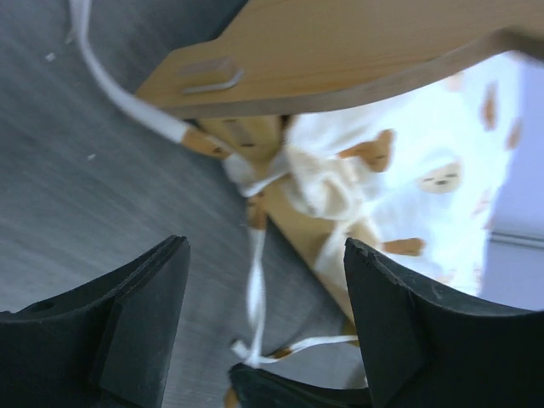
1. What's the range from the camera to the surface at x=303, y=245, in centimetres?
26.5 cm
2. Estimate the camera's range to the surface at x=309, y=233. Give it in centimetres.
24.9 cm
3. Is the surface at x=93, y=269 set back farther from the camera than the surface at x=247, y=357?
no
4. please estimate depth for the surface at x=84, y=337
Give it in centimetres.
6.6 cm
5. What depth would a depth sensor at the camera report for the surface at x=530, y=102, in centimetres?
53.7 cm
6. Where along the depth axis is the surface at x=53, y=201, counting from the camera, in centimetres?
18.7 cm
